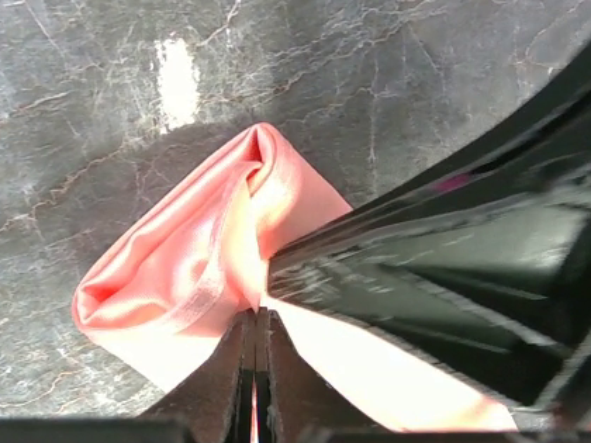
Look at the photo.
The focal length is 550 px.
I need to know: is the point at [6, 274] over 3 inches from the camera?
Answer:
Yes
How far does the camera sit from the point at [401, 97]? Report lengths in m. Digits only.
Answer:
0.186
